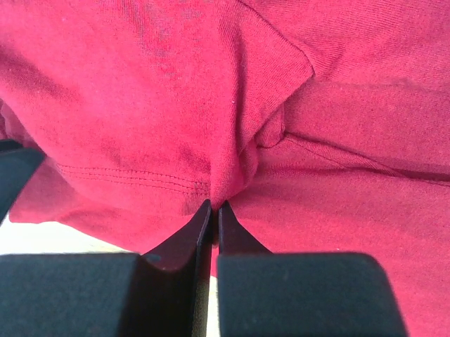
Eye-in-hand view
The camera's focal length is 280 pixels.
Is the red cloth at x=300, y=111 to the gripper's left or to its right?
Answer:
right
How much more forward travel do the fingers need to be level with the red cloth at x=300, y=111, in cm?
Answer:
2.4 centimeters
